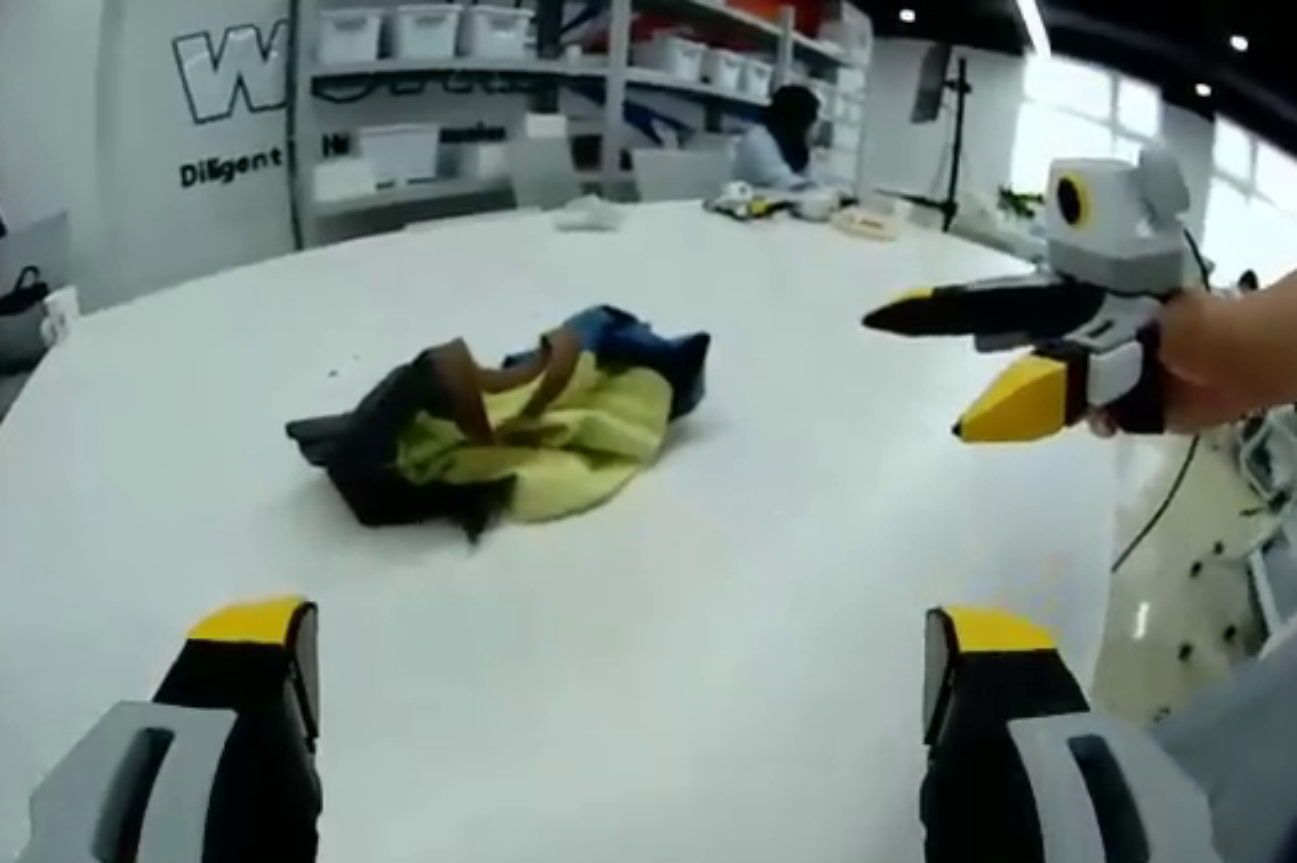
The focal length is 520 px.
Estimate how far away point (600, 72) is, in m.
2.216
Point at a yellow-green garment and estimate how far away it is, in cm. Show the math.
Pixel: (570, 454)
Opposite edges: (519, 387), (566, 514)
Size in the image = √((566 - 519)² + (514 - 387)²) = 135 px
Real size ≈ 8.3 cm
Depth = focal length × real size / size in the image = 520 × 8.3 / 135 = 32.0 cm
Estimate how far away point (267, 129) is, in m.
1.831
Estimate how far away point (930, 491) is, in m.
0.327
